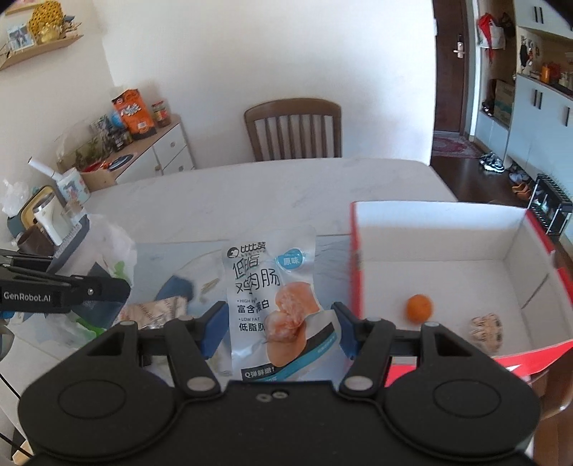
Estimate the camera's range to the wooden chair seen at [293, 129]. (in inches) 47 inches.
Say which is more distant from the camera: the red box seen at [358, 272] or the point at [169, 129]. The farther one is the point at [169, 129].
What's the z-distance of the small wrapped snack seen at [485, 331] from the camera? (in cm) 23 centimeters, roughly.
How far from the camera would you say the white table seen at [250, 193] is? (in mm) Looks like 581 millimeters.
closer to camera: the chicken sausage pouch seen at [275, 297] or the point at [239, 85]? the chicken sausage pouch seen at [275, 297]
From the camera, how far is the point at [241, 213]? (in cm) Depth: 53 centimeters.
